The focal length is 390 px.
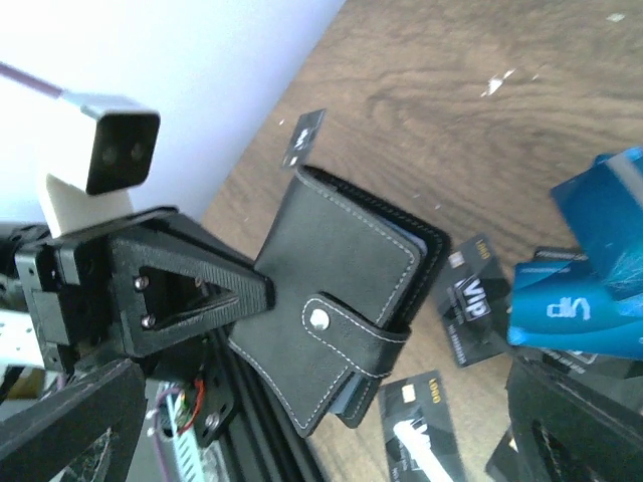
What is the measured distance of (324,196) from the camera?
0.16 metres

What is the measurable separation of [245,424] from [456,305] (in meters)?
0.24

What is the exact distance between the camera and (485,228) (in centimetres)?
28.7

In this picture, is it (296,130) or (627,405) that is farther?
(296,130)

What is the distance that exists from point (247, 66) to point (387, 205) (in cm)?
55.9

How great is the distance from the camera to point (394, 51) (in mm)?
451

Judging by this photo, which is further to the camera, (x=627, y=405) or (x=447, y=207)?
(x=447, y=207)

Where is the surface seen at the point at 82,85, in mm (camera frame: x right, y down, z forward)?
(-330, -216, 541)

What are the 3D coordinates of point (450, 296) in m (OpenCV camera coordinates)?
(0.096, 0.041, 0.286)

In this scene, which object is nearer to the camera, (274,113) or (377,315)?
(377,315)

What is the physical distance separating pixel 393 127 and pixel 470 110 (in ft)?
0.27

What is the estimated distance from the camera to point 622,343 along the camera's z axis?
0.20 m

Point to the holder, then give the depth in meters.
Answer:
[342, 272], 0.159 meters

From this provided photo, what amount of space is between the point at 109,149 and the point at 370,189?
257mm

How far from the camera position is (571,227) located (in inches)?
9.64

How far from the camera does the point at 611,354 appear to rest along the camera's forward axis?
206mm

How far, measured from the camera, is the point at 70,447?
0.07 meters

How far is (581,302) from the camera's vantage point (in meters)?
0.23
